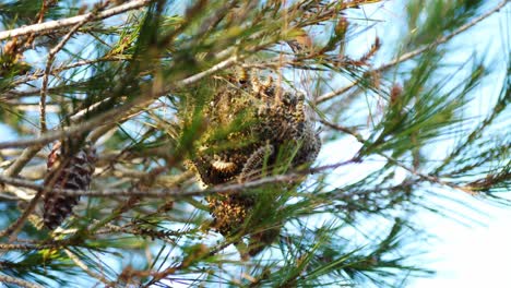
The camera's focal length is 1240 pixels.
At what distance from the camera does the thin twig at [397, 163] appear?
The depth of the thin twig at [397, 163] is 97.2 centimeters.
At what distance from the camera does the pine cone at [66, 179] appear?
The depth of the pine cone at [66, 179] is 94.6 centimeters.
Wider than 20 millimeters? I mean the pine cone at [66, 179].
Yes.
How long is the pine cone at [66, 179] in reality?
The true length of the pine cone at [66, 179], not its pixel size, is 7.6 centimeters.
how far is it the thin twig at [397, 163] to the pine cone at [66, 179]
The estimated distance from the pine cone at [66, 179] to the thin twig at [397, 163] is 25.8 centimeters.
